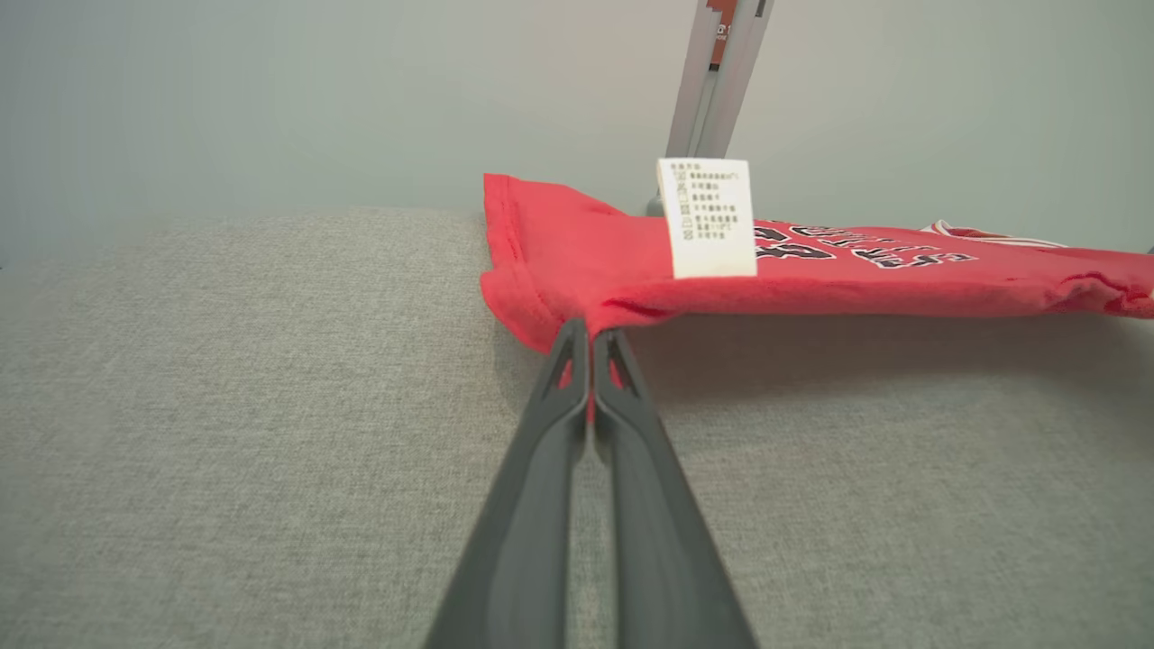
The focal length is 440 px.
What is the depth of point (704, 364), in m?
0.192
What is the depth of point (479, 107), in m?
0.527
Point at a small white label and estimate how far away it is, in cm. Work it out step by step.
Location: (703, 183)
Opposite edges: (702, 159), (711, 276)
Size in pixels = sqrt((711 - 702)^2 + (276 - 159)^2) = 117 px
Real size: about 2.8 cm
Distance from the camera = focal length * real size / size in pixels = 440 * 2.8 / 117 = 10.5 cm
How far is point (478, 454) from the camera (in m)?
0.153
